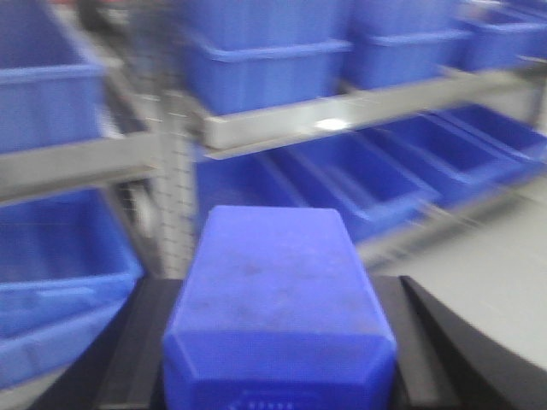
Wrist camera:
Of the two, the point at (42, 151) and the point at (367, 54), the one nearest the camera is the point at (42, 151).
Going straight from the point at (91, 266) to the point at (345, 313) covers 1.385 m.
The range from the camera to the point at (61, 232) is 1.423 m.
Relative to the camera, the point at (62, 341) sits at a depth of 1.024 m.
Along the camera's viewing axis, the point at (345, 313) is 0.086 m out.
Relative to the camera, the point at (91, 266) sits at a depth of 1.324 m.
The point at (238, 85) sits 0.902 m from the camera.
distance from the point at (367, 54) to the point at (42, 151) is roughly 0.746 m
